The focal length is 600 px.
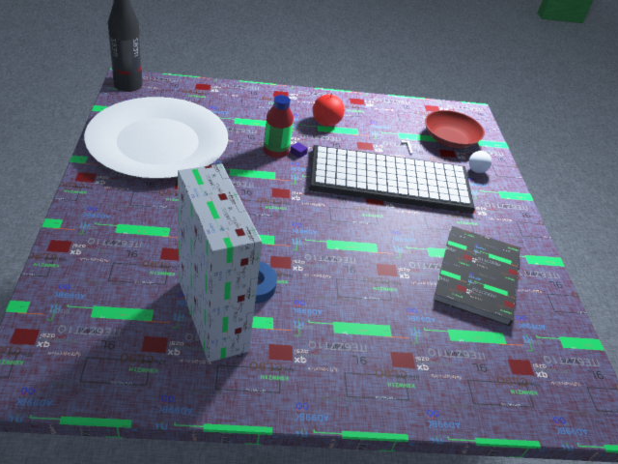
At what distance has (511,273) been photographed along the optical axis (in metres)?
0.979

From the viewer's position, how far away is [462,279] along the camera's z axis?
3.125 feet

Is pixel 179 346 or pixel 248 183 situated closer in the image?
pixel 179 346

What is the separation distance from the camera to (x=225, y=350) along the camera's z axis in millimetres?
789

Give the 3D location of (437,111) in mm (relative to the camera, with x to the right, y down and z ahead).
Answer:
(275, -257, 1292)

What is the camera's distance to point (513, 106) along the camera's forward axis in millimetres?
2727

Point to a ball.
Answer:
(480, 161)

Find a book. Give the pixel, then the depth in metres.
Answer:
[479, 275], 0.964 metres

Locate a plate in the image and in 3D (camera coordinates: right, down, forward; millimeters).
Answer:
(155, 136), at (-294, -182, 1137)

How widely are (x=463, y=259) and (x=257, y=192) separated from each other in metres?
0.369

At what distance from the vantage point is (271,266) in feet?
3.073

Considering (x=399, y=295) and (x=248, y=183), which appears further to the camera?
(x=248, y=183)

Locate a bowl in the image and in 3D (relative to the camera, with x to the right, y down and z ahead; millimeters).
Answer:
[454,129], at (311, -221, 1298)

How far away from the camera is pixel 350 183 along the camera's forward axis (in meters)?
1.091

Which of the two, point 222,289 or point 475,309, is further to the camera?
point 475,309

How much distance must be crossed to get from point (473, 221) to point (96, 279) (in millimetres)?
651

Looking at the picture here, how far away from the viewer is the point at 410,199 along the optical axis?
1.087m

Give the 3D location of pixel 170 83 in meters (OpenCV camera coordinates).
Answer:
(-0.302, -0.323, 1.292)

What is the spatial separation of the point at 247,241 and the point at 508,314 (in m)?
0.455

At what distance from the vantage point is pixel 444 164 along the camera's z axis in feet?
3.852

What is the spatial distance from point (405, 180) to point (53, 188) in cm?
129.2
